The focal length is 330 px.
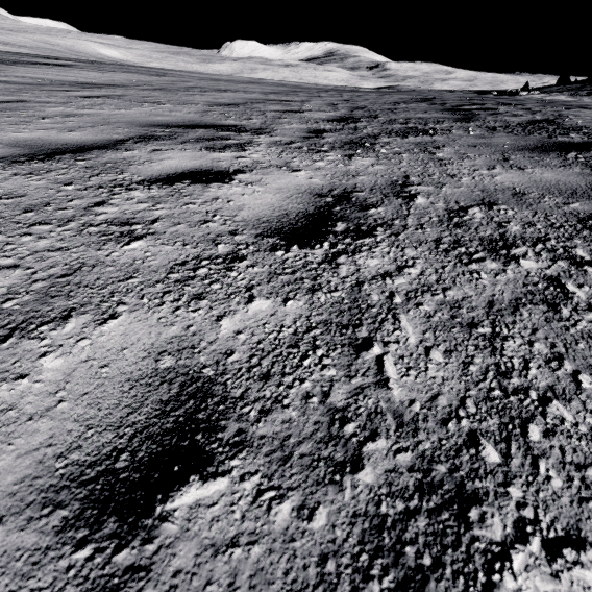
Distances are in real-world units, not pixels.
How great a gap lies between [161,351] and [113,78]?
11.4 metres

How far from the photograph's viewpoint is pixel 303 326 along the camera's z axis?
1.21m

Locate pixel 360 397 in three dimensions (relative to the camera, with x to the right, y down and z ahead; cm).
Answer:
(19, 30, 98)

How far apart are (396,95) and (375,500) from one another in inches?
520

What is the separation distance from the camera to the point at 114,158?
254cm

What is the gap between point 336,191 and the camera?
2364 millimetres

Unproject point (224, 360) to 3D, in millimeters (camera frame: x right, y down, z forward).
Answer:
(-225, 201, 1066)

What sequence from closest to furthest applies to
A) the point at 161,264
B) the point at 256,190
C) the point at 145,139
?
the point at 161,264 → the point at 256,190 → the point at 145,139

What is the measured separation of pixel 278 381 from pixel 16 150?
2.90 meters

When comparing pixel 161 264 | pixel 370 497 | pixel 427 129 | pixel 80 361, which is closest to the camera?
pixel 370 497

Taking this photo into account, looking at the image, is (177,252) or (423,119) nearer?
(177,252)

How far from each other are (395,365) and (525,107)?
9.02 meters

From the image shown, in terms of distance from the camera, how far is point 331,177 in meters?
2.60

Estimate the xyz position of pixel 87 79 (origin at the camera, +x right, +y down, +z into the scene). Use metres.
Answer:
(-5.25, -5.44, 8.30)

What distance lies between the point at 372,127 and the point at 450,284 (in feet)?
13.0

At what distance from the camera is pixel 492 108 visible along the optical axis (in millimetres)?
7021

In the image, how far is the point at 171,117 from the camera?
4.29m

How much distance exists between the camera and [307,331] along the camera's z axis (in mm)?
1196

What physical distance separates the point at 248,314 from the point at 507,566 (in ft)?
3.12

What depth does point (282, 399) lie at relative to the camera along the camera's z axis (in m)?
0.97

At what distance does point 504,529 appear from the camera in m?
0.71

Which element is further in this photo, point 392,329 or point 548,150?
point 548,150

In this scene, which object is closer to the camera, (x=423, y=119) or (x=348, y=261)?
(x=348, y=261)
